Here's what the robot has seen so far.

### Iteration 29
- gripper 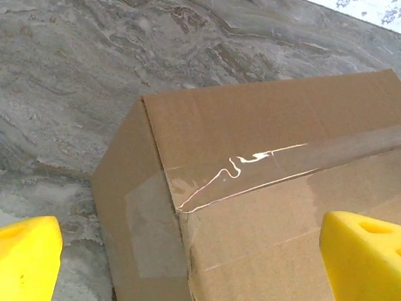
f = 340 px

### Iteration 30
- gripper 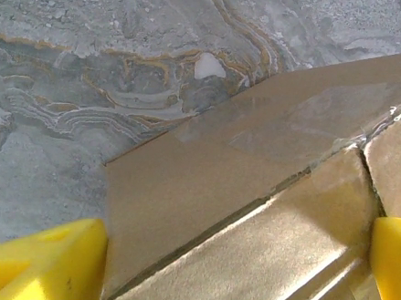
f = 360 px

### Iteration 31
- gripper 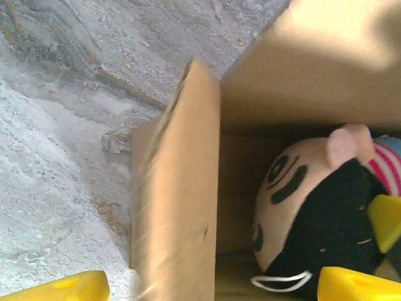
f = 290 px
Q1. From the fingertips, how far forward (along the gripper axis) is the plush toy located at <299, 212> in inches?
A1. 3.1

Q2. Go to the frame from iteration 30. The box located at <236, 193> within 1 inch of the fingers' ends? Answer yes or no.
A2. yes

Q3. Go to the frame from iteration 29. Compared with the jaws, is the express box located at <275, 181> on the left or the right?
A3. right

